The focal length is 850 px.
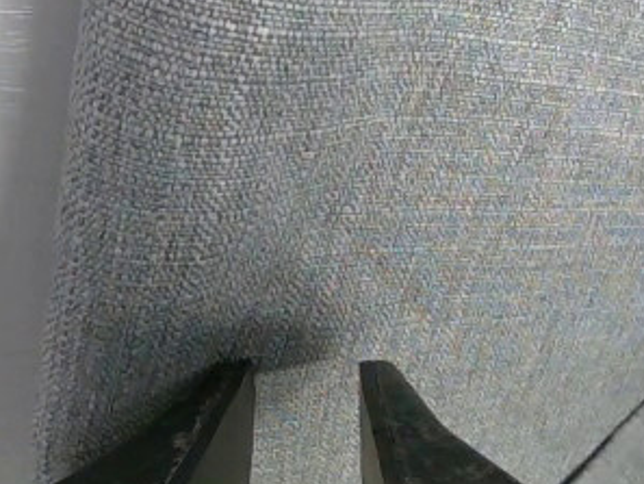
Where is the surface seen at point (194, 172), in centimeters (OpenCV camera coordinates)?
(-1.8, -1.0, 12.2)

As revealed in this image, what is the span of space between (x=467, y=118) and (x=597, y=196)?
0.046 m

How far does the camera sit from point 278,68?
0.123 metres

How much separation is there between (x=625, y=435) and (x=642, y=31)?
12.6cm

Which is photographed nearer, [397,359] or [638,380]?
[397,359]

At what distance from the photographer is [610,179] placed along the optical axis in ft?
0.584

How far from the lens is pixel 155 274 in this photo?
0.127 meters

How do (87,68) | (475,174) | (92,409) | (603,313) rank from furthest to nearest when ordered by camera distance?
(603,313), (475,174), (92,409), (87,68)

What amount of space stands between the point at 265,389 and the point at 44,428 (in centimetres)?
4.0

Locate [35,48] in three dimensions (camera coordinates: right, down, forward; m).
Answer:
(-0.036, -0.024, 0.107)

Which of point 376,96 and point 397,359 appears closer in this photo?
point 376,96

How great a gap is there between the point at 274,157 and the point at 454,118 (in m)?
0.035

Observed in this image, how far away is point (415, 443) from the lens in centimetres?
9.9

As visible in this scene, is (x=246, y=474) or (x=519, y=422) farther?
(x=519, y=422)

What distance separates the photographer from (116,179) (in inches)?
4.59

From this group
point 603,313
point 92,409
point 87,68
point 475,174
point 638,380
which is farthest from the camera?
point 638,380

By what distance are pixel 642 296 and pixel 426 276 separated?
7.5 cm

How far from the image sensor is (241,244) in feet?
0.440

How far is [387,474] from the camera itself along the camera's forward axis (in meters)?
0.091

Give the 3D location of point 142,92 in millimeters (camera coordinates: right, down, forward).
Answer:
(-24, -20, 113)

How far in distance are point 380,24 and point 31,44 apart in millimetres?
51

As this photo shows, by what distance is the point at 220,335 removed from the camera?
0.141 metres

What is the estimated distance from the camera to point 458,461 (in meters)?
0.094
